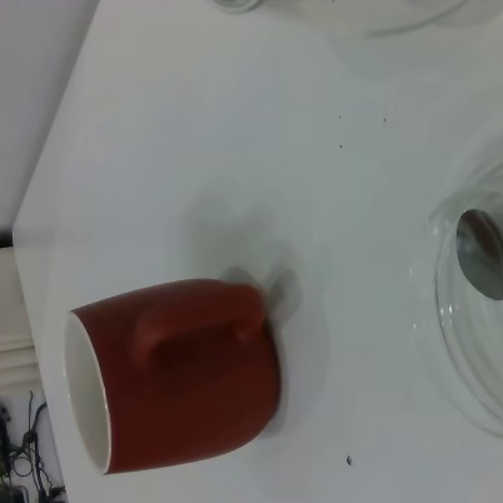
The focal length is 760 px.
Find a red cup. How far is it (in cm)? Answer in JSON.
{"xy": [170, 364], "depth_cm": 34.7}
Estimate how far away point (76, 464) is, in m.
0.836
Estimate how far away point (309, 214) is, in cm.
33.6
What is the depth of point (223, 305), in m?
0.342
